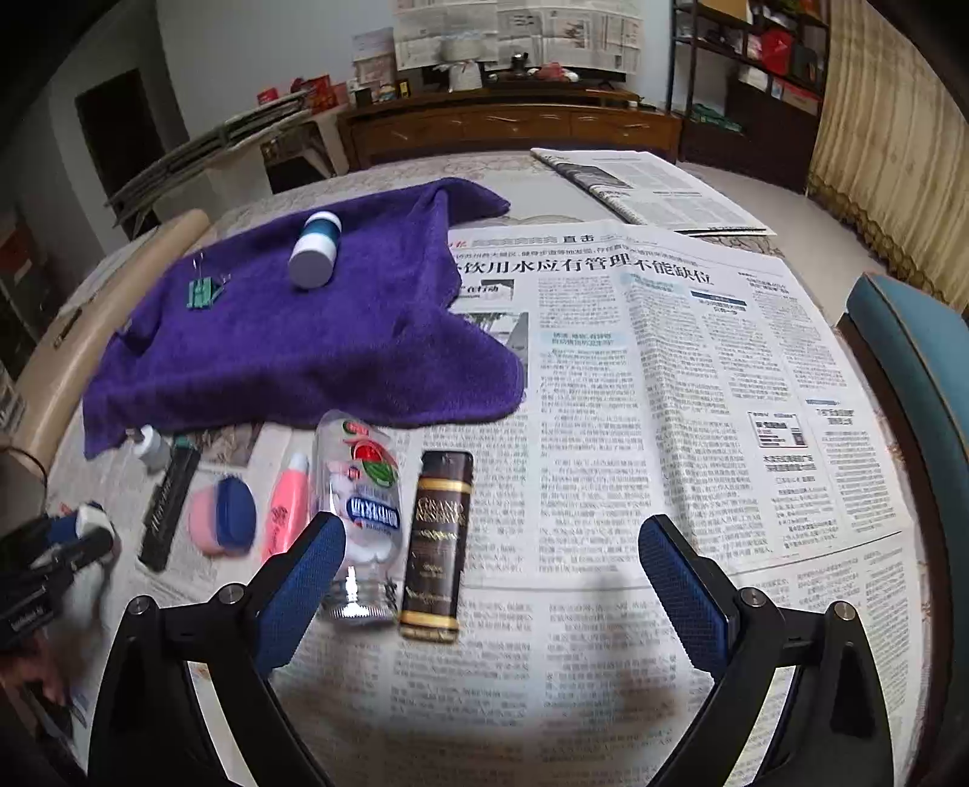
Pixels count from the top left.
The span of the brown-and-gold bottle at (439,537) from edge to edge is 2.3 cm.
